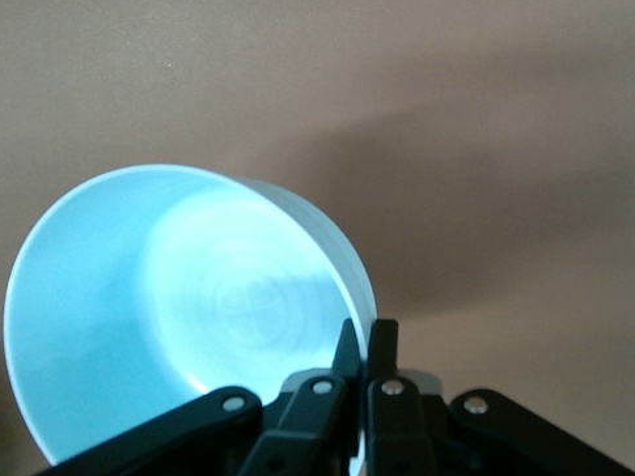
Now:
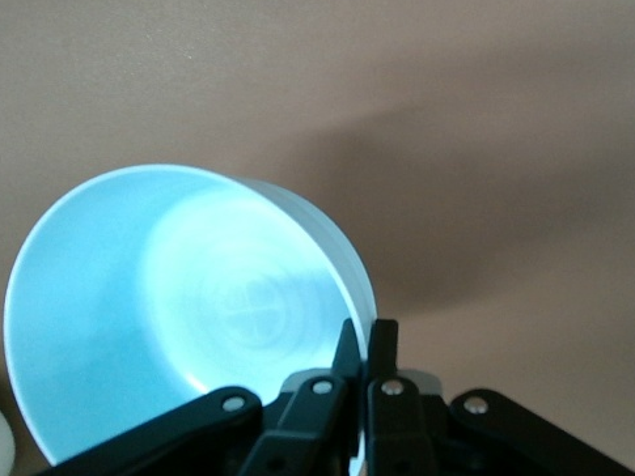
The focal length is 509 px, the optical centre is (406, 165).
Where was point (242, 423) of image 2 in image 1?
on the gripper
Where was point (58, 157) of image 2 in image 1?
[34, 159]
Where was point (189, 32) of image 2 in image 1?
[168, 39]
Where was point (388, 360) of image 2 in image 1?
on the gripper
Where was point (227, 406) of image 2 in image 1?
on the gripper
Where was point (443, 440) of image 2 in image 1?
on the gripper
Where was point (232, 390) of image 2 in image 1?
on the gripper
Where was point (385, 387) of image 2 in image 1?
on the gripper
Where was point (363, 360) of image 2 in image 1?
on the gripper
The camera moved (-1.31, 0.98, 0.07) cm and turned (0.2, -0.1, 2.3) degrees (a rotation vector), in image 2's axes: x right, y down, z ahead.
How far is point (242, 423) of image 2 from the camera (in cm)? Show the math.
Match in image 1: it moves with the camera, so can't triangulate
Depth by eye ≈ 10.5 cm
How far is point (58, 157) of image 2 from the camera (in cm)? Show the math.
Match in image 1: (34, 159)
Lens distortion: small
Corrected for the turn = (34, 159) rotated by (-0.2, 0.1, -2.3) degrees = (35, 176)
Disparity in x = 35 - 58 = -23 px
Pixels from centre = 35 - 406 = -371 px
Depth = (focal length · move right - pixels from centre · move ahead) / disparity = (509 · (-1.31) - (-371) · 0.07) / (-23) = (-666.79 - (-25.97)) / (-23) = -640.82 / (-23) = 27.9 cm
